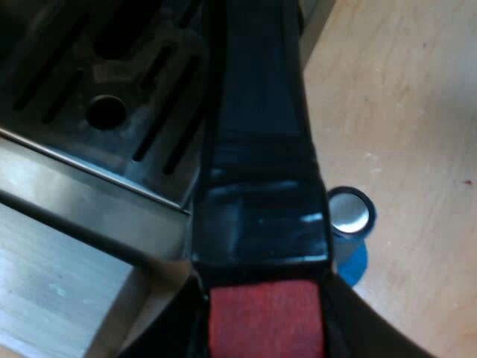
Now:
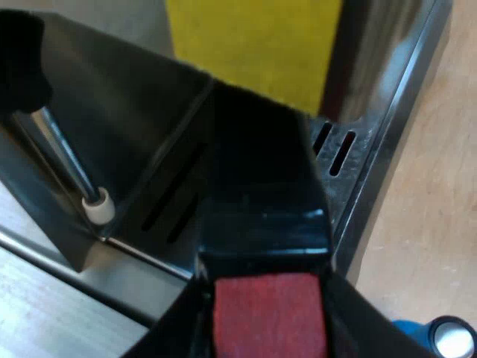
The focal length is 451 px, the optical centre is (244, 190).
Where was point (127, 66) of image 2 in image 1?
out of view
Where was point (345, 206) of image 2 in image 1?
hidden
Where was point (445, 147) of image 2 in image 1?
[376, 30]
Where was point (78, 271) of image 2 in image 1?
out of view
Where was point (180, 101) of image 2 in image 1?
out of view
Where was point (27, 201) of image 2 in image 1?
out of view
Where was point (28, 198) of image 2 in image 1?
out of view
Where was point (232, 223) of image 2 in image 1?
moved
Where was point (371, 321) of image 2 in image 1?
on the gripper
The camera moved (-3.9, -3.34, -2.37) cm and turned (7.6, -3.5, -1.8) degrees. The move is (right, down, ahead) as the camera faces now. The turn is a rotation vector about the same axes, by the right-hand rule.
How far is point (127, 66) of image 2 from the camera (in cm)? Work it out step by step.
Same point in image 1: out of view, so can't triangulate
Estimated depth: about 21.1 cm
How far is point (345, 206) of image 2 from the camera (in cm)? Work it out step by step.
Same point in image 1: hidden, so can't triangulate
Estimated depth: about 25.7 cm
